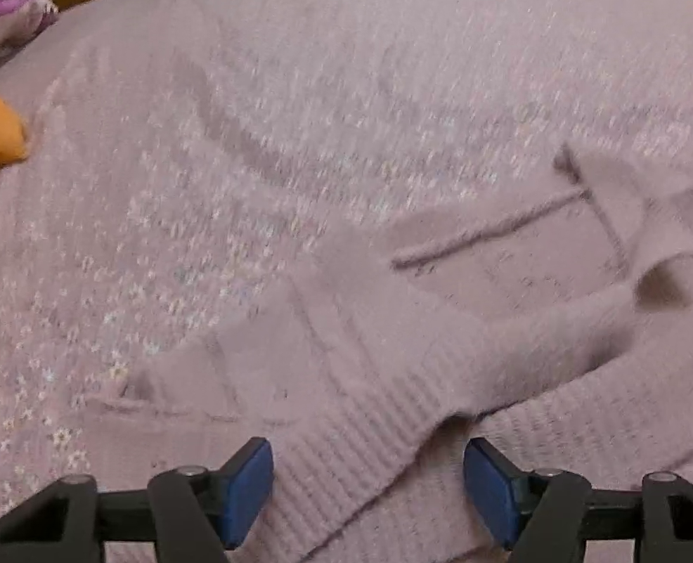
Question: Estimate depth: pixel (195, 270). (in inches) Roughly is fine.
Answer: about 12 inches

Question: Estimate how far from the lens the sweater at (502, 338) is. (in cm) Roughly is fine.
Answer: about 19 centimetres

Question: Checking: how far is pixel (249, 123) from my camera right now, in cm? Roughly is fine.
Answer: about 41 centimetres

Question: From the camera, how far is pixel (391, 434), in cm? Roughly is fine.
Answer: about 17 centimetres

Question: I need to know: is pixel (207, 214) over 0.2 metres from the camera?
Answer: yes

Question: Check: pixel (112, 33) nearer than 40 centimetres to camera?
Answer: no

